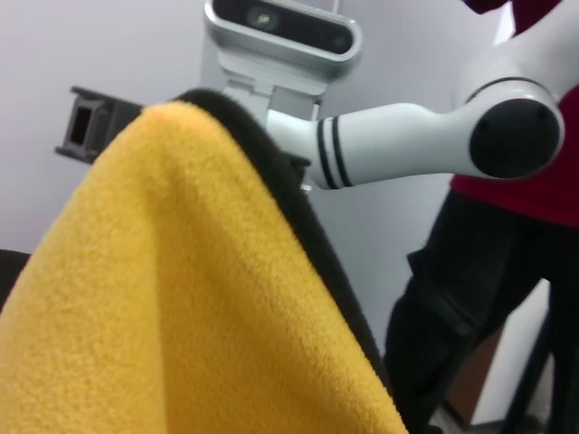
Say the depth of the point at (490,25).
A: 1.77 m
B: 1.14 m
B

Between the point at (90,74) and the point at (511,339), which is at greater depth?
A: the point at (511,339)
B: the point at (90,74)
A

Of the point at (358,282) and the point at (425,355), which lies nearer to the camera?
A: the point at (358,282)
B: the point at (425,355)
B

Give me the range from the camera to the point at (369,264).
A: 0.74 m
B: 1.28 m
B

Range to the point at (343,239)?
A: 0.16 m
B: 0.31 m
C: 1.25 m
D: 0.63 m
C

